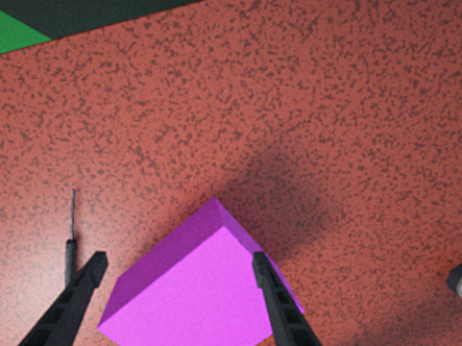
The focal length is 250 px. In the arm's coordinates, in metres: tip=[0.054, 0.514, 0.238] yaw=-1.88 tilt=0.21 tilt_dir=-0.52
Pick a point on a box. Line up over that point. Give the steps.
Box: at (191, 299)
Spot straight below the gripper: (182, 181)
Error right in the image ~ 0.008 m
Error up in the image ~ -0.098 m
Image right, in the arm's axes = (cos(yaw), sin(yaw)) = (cos(-1.88), sin(-1.88)) = (-0.304, -0.953)
Image up, in the arm's axes = (-sin(yaw), cos(yaw)) = (0.953, -0.304)
Move = error right * image right + error up * image up = 0.008 * (-0.304, -0.953) + (-0.098) * (0.953, -0.304) = (-0.096, 0.022) m
Goal = tip + move = (0.054, 0.514) + (-0.096, 0.022) = (-0.042, 0.536) m
Distance to move = sqrt((-0.096)**2 + 0.022**2) = 0.098 m
Lined up to begin with (within 0.02 m)? 0.098 >= 0.02, so no
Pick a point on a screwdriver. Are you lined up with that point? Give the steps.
Screwdriver: at (71, 248)
Spot straight below the gripper: (182, 181)
Error right in the image ~ -0.135 m
Error up in the image ~ -0.080 m
Image right, in the arm's axes = (cos(yaw), sin(yaw)) = (cos(-1.88), sin(-1.88)) = (-0.304, -0.953)
Image up, in the arm's axes = (-sin(yaw), cos(yaw)) = (0.953, -0.304)
Move = error right * image right + error up * image up = -0.135 * (-0.304, -0.953) + (-0.080) * (0.953, -0.304) = (-0.035, 0.153) m
Goal = tip + move = (0.054, 0.514) + (-0.035, 0.153) = (0.019, 0.667) m
Distance to move = sqrt((-0.035)**2 + 0.153**2) = 0.157 m
Lined up (within 0.02 m)? 0.157 >= 0.02, so no
